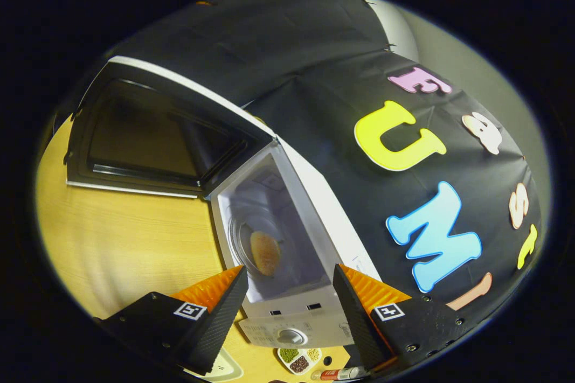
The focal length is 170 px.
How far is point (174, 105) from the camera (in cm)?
13.8
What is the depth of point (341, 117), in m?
0.617
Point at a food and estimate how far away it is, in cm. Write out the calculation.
Pixel: (265, 252)
Endpoints: (251, 253), (280, 253)
Span in pixels = 280 - 251 = 29 px
Physical span ~ 6.0 cm
Depth = focal length * physical span / span in pixels = 170 * 6.0 / 29 = 35.2 cm
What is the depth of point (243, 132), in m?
0.251
